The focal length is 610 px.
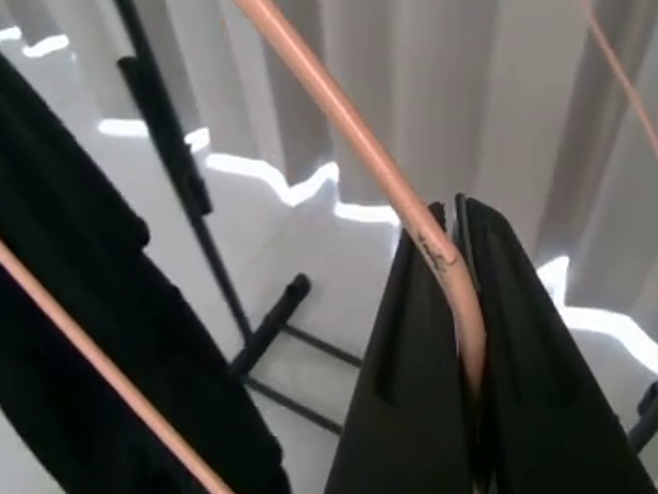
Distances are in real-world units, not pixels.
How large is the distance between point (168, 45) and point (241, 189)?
377 millimetres

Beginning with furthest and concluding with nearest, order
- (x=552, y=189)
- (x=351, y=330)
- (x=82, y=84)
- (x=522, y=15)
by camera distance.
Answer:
1. (x=82, y=84)
2. (x=351, y=330)
3. (x=552, y=189)
4. (x=522, y=15)

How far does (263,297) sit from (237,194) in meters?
0.310

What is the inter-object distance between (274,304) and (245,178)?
0.389m

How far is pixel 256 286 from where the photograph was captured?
140.3 centimetres

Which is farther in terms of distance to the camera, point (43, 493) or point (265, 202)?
point (265, 202)

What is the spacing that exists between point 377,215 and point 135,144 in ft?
2.369

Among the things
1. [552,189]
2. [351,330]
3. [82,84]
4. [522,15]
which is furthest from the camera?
[82,84]

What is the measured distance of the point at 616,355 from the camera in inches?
46.73

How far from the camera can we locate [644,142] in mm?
894

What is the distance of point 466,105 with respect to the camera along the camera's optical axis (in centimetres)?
107.0

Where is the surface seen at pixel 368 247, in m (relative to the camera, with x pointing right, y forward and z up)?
(0.097, 1.424, 0.001)

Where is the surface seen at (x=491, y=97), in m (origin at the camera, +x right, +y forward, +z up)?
(0.287, 1.029, 0.263)

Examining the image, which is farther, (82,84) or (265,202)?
(82,84)

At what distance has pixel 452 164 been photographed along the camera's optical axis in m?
1.189

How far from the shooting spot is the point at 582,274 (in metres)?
1.153

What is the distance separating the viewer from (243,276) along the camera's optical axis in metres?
1.422

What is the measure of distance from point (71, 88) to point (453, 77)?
1.280m

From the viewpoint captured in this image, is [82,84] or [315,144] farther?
[82,84]

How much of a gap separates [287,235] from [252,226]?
0.093 meters

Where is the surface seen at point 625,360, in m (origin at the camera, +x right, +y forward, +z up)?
(0.611, 1.179, -0.235)

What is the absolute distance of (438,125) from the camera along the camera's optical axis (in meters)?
1.140

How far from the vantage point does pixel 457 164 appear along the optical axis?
1.182 meters
